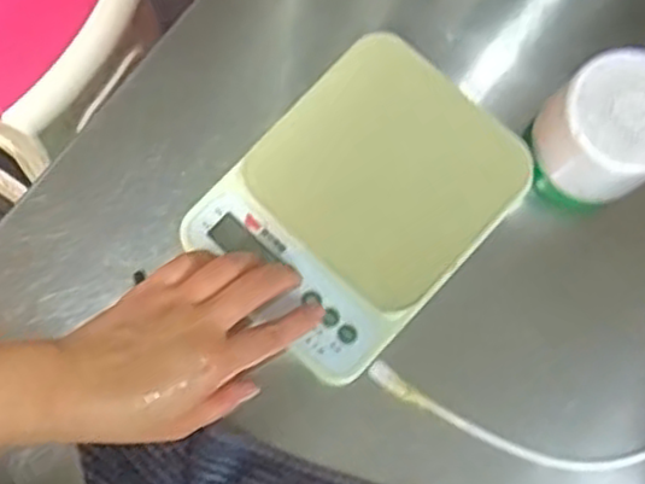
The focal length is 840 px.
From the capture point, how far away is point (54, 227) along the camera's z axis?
0.53 metres

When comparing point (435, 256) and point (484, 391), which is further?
point (484, 391)

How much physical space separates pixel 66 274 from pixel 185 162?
0.10m

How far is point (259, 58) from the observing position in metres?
0.55

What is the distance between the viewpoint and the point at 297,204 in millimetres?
529

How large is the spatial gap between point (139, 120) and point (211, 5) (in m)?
0.09

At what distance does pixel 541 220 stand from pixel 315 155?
0.20 m

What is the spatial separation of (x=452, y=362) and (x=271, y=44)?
0.25 metres

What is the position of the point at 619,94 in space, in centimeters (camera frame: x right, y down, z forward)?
(16.8, -8.3, 49.1)

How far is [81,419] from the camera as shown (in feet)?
1.38

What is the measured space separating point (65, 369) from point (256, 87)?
0.23 meters

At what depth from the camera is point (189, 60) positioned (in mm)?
554

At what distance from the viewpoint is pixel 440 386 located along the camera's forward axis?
57.0cm

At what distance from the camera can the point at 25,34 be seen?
99.5 cm

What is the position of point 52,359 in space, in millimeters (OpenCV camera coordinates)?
(-141, 61, 428)

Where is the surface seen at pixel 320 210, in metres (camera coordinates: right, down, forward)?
(-0.002, -0.020, 0.529)

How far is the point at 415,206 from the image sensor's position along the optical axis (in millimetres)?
526

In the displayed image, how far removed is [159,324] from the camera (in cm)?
45.0

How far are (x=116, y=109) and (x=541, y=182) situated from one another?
0.29 meters

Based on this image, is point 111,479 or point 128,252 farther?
point 128,252
